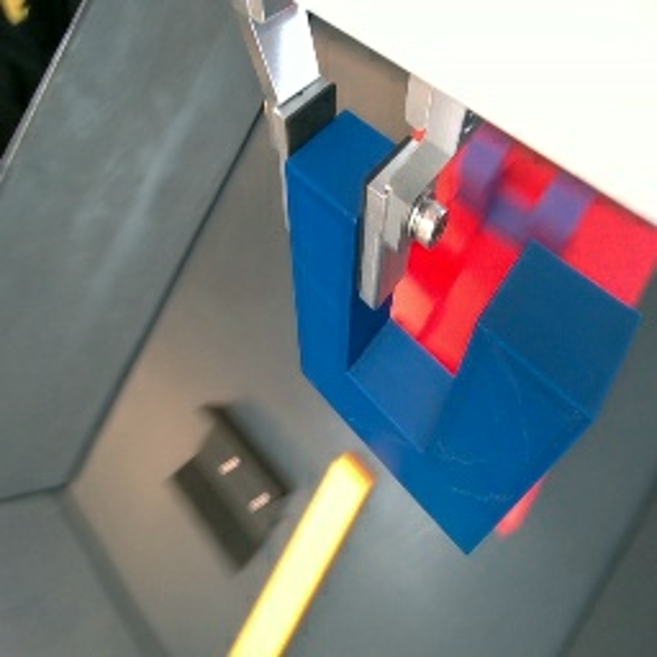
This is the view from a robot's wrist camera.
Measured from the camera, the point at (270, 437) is 18.9 inches away.
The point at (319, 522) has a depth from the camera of 16.2 inches.
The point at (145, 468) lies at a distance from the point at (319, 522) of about 10.3 inches.
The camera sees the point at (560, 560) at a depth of 14.7 inches.
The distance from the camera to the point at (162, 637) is 19.3 inches.
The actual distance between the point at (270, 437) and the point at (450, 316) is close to 9.1 inches.
